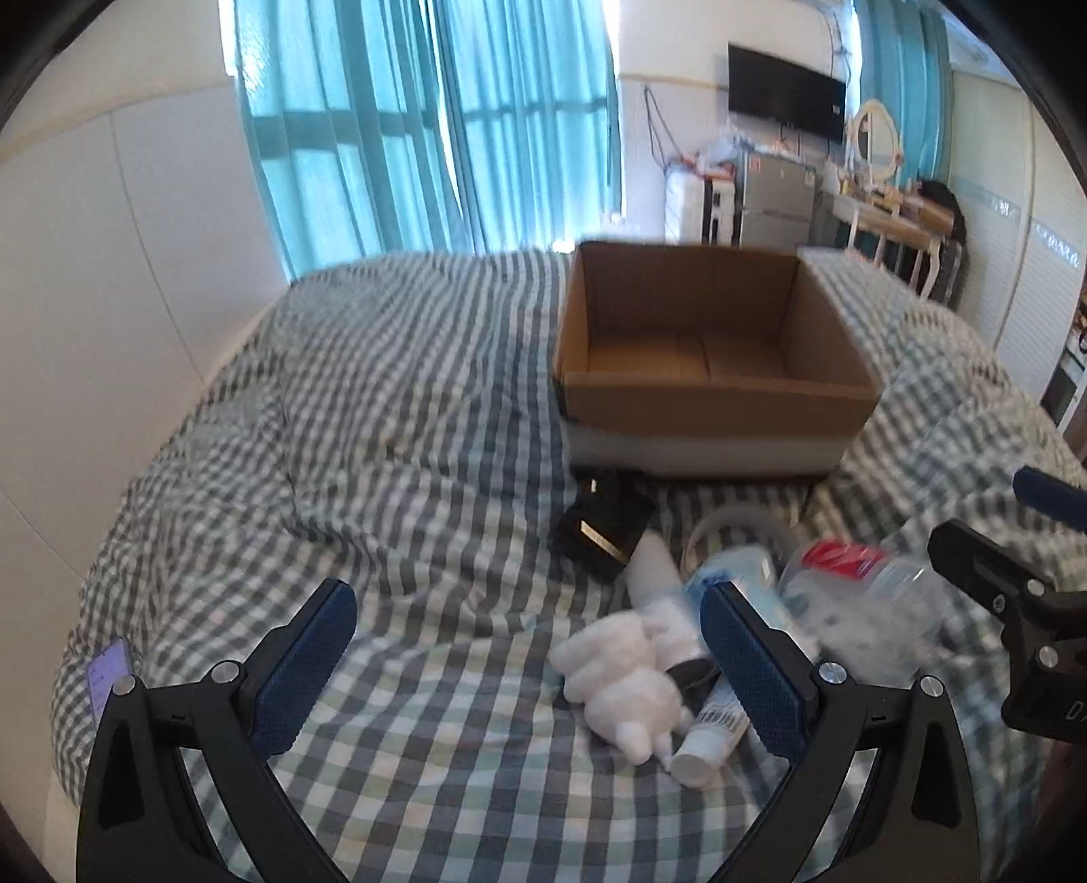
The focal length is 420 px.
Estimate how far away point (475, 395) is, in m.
0.35
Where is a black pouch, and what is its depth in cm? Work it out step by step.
Position in the image: (605, 526)
Edges: (570, 504), (638, 542)
Apparent size = √((638 − 570)² + (542 − 504)²) = 78 px
True size ≈ 4.8 cm
Distance from the camera = focal length × true size ÷ apparent size = 420 × 4.8 ÷ 78 = 25.8 cm
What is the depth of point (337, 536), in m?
0.27
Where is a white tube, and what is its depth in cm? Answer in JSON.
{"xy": [705, 729], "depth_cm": 12.5}
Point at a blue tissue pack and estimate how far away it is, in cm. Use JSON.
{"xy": [741, 570], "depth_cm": 22.7}
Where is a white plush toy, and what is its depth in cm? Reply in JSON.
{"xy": [622, 673], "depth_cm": 15.3}
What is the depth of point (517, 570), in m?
0.24
